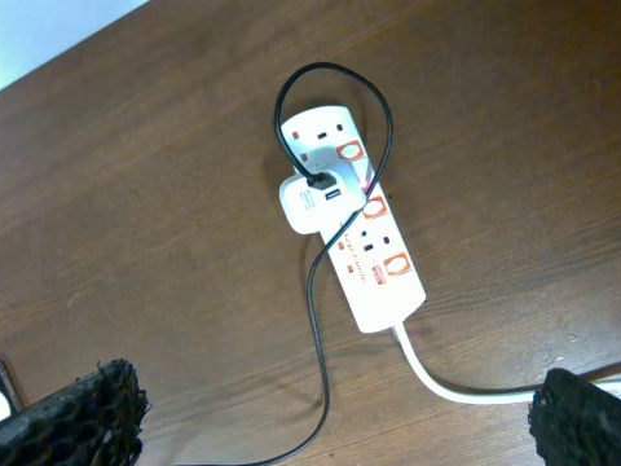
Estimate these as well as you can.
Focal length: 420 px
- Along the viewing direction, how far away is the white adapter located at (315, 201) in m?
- The white adapter located at (315, 201) appears at a camera distance of 0.347m.
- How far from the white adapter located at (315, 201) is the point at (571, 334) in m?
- Going straight from the point at (571, 334) to the white adapter located at (315, 201) covers 0.252m.
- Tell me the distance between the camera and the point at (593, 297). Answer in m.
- Looking through the camera, the point at (593, 297) is about 0.345m away.
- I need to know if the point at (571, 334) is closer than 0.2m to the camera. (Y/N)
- N.
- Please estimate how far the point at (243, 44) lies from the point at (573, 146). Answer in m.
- The estimated distance from the point at (573, 146) to the point at (243, 44) is 0.329m.
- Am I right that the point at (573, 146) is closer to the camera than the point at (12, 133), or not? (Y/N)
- Y.
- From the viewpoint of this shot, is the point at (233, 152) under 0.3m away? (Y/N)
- N.
